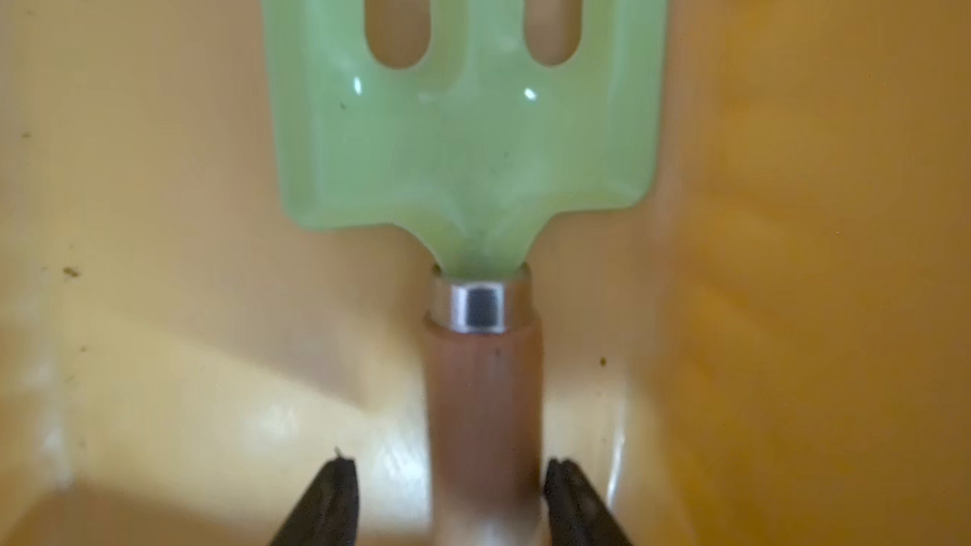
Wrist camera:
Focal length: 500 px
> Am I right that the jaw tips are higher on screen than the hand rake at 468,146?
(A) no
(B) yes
A
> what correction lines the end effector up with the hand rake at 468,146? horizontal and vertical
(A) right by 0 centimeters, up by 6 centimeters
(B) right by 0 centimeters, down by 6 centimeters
A
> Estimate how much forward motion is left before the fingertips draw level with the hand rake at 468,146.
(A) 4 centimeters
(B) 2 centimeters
B
